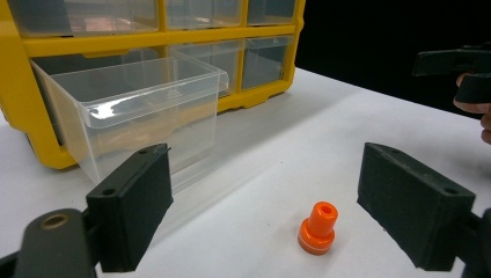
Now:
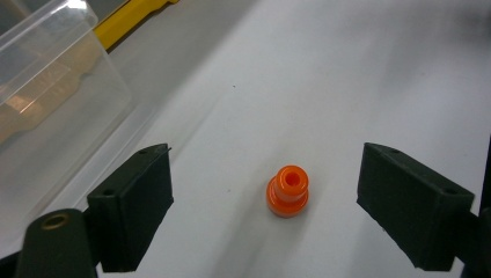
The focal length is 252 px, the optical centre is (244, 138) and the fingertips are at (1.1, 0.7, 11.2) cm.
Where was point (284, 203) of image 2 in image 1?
[315, 237]
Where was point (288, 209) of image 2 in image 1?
[319, 243]
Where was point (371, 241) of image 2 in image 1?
out of view
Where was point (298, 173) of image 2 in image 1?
[330, 206]
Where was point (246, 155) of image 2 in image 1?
[284, 205]
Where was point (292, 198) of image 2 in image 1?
[323, 231]
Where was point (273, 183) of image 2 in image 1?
[307, 220]
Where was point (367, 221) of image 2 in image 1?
out of view
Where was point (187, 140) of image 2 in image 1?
[240, 185]
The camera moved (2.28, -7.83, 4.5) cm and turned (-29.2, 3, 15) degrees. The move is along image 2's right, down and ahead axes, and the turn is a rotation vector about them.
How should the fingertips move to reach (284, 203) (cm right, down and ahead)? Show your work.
In image 1: (315, 237)
Lens distortion: small
With the camera's turn undone = (315, 237) rotated by (29.2, -3, -15) degrees = (303, 86)
Parallax in y = 86 − 203 = -117 px
Pixels from centre = 86 − 138 = -52 px
Depth = (focal length × move down − pixels from centre × move ahead) ÷ parallax = (252 × (-7.83) − (-52) × 4.5) ÷ (-117) = (-1973.16 − (-234)) ÷ (-117) = -1739.16 ÷ (-117) = 14.9 cm
Right of the camera = (x − centre x) × depth ÷ focal length = (284 − 244) × 14.9 ÷ 252 = 2.4 cm
Down from the camera = (y − centre y) × depth ÷ focal length = (203 − 138) × 14.9 ÷ 252 = 3.8 cm
Offset = (right, down, depth) − fingertips = (2.4, 3.8, 14.9) − (1.1, 0.7, 11.2) = (1.3, 3.1, 3.7) cm
Between the fingers? no
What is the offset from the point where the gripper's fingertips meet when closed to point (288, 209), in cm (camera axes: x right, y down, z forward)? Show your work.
In image 1: (319, 243)
Lens distortion: small
With the camera's turn undone = (319, 243) rotated by (29.2, -3, -15) degrees = (308, 90)
Parallax in y = 90 − 209 = -119 px
Pixels from centre = 90 − 138 = -48 px
Depth = (focal length × move down − pixels from centre × move ahead) ÷ parallax = (252 × (-7.83) − (-48) × 4.5) ÷ (-119) = (-1973.16 − (-216)) ÷ (-119) = -1757.16 ÷ (-119) = 14.8 cm
Right of the camera = (x − centre x) × depth ÷ focal length = (288 − 244) × 14.8 ÷ 252 = 2.6 cm
Down from the camera = (y − centre y) × depth ÷ focal length = (209 − 138) × 14.8 ÷ 252 = 4.2 cm
Offset = (right, down, depth) − fingertips = (2.6, 4.2, 14.8) − (1.1, 0.7, 11.2) = (1.5, 3.5, 3.6) cm
Between the fingers? no
